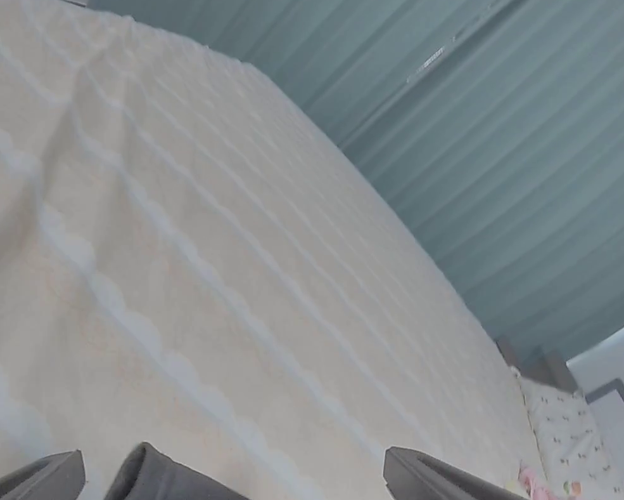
(1) Tell me whether the surface at [334, 225] is closer to the camera than the surface at [522, 276].
Solution: Yes.
(2) Length of the straight line joining the surface at [432, 67] and the surface at [78, 222]? Report lengths in meters. Answer in a sentence.
Solution: The real-world distance between the surface at [432, 67] and the surface at [78, 222] is approximately 1.57 meters.
(3) Which is at less depth: the surface at [22, 177] or the surface at [432, 67]? Answer in a sentence.
Solution: Of the surface at [22, 177] and the surface at [432, 67], the lower depth value goes to the surface at [22, 177].
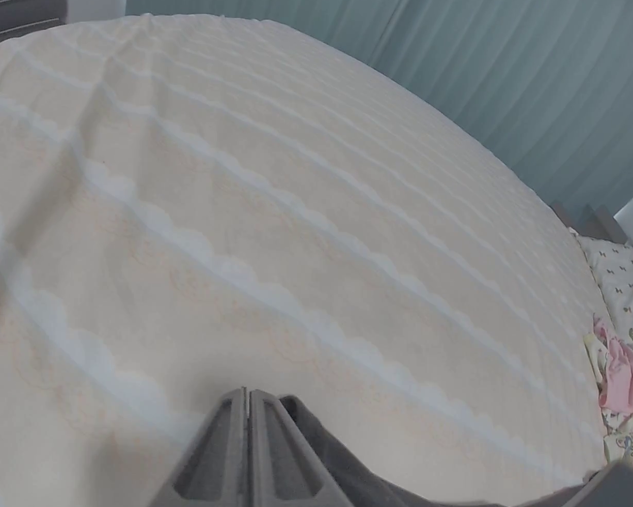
(4) Tell me whether the surface at [400, 411] is closer to the camera than the surface at [292, 21].
Solution: Yes.
(5) Length of the straight line joining the surface at [30, 169] and the surface at [143, 274]? Report lengths in meters. Answer in a sentence.
Solution: The real-world distance between the surface at [30, 169] and the surface at [143, 274] is approximately 0.11 meters.
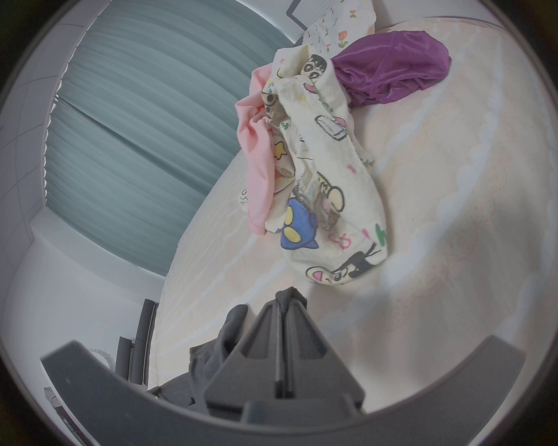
(6) Tell me whether the surface at [353, 104] is closer to the camera than the surface at [230, 102].
Solution: Yes.
(7) Length of the straight line joining the surface at [393, 321] and the surface at [388, 291]? Report lengths in meters. Answer in a sentence.
Solution: The real-world distance between the surface at [393, 321] and the surface at [388, 291] is approximately 0.02 meters.
